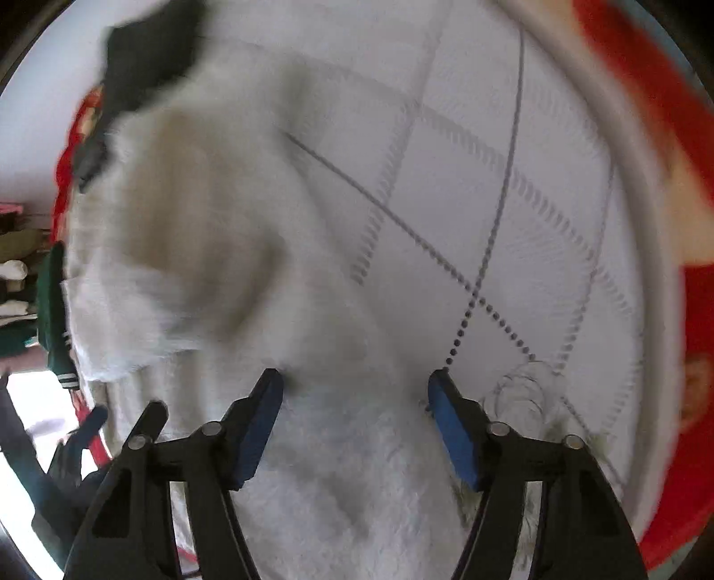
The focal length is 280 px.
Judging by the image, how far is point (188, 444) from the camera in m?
0.065

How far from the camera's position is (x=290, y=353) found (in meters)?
0.124

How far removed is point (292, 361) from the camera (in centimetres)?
12.3

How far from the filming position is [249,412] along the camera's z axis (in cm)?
8.7

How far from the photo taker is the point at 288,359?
0.405 feet
